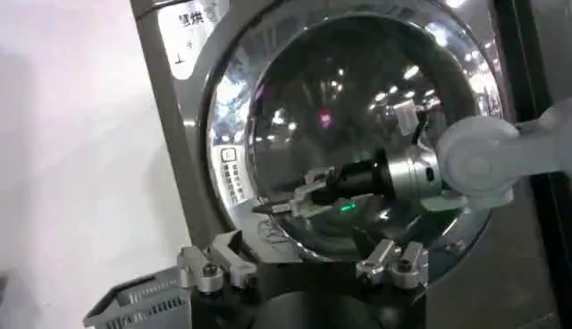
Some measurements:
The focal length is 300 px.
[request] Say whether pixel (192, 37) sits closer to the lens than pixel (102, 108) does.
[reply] Yes.
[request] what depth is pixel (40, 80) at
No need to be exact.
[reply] About 1.26 m.
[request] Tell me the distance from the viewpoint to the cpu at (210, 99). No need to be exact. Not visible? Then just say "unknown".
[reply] unknown
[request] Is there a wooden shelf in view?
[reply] No.
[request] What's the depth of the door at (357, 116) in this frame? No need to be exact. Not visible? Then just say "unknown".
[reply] About 0.52 m.
